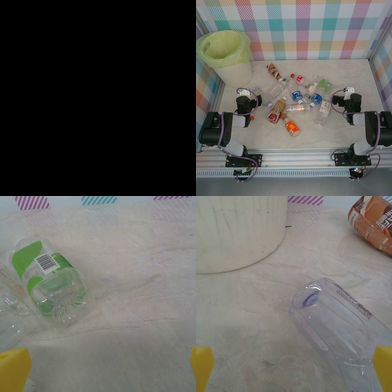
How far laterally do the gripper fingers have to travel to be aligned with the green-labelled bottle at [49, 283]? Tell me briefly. About 2.2 in left.
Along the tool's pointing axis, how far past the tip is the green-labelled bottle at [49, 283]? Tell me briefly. 2.9 in more.
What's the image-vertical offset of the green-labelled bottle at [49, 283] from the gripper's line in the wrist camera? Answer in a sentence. The green-labelled bottle at [49, 283] is 0.5 in up.
